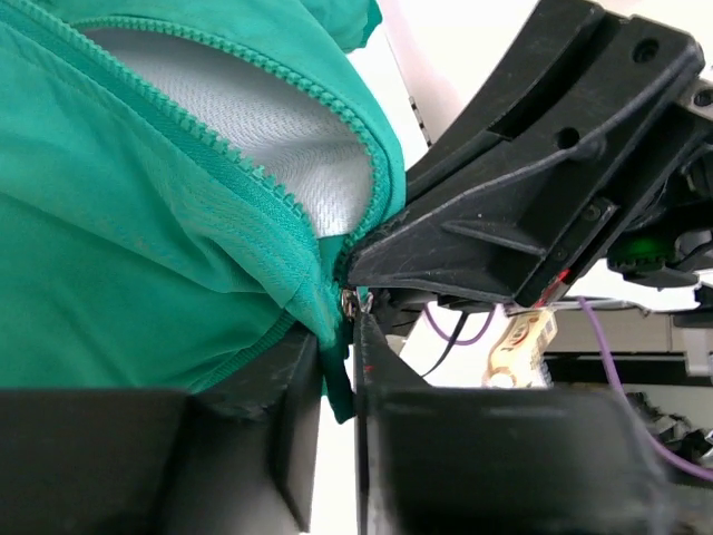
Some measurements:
**Which has the larger distance to the camera, the spot at column 124, row 310 or the spot at column 674, row 206?**
The spot at column 674, row 206.

**How far back from the lens is the spot at column 312, row 220?**
125 millimetres.

**From where this photo was taken, how far away is the spot at column 474, row 107?**
155 millimetres.

